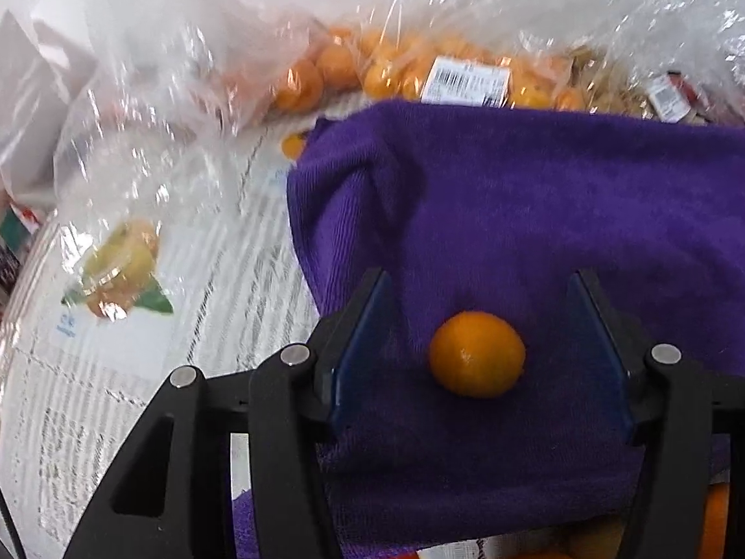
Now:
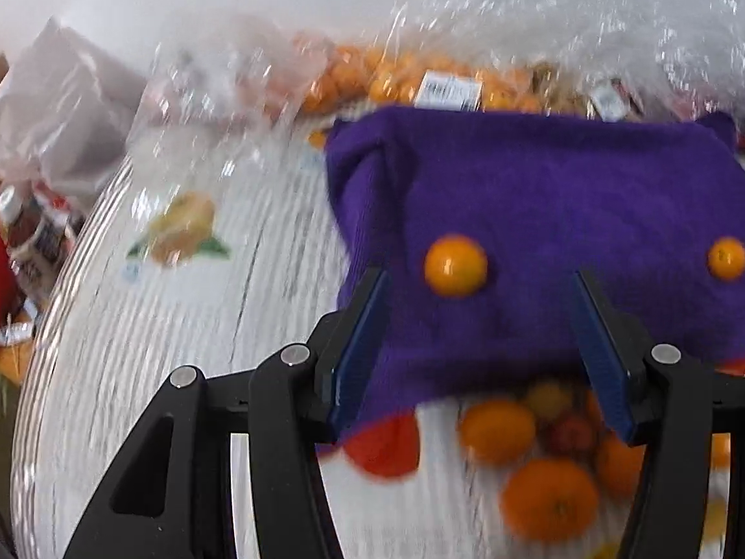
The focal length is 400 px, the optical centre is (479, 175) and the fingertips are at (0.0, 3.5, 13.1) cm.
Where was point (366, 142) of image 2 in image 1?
[352, 153]
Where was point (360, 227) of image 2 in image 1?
[336, 280]
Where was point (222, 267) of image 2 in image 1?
[164, 324]
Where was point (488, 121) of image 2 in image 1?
[519, 123]
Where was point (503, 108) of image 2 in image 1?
[537, 105]
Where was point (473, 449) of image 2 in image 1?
out of view
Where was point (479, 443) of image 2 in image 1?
out of view
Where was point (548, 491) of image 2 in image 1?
out of view
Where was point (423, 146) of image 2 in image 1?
[430, 156]
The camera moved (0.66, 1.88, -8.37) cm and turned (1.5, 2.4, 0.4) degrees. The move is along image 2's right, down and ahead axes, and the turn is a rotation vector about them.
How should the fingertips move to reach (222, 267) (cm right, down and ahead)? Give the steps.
In image 1: (164, 324)
Lens distortion: too large to triangulate
Depth ~ 21.3 cm
Right of the camera ~ -16.5 cm
Down from the camera ~ 5.9 cm
Offset = (right, down, depth) - fingertips = (-16.5, 5.9, 21.3) - (0.0, 3.5, 13.1) = (-16.5, 2.4, 8.2) cm
Between the fingers? no
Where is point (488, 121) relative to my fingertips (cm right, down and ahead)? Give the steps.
In image 1: (519, 123)
Lens distortion: small
Without the rotation = (519, 123) rotated by (-1.5, -2.4, -0.4) degrees = (502, 134)
Disparity in x = 502 - 488 = 14 px
Pixels from centre = 502 - 479 = 23 px
Depth = (focal length * move right - pixels from centre * move ahead) / disparity = (400 * 0.66 - 23 * (-8.37)) / 14 = (264 - (-192.51)) / 14 = 456.51 / 14 = 32.6 cm
Right of the camera = (x - centre x) * depth / focal length = (488 - 479) * 32.6 / 400 = 0.7 cm
Down from the camera = (y - centre y) * depth / focal length = (121 - 175) * 32.6 / 400 = -4.4 cm
Offset = (right, down, depth) - fingertips = (0.7, -4.4, 32.6) - (0.0, 3.5, 13.1) = (0.7, -7.9, 19.5) cm
Between the fingers? no
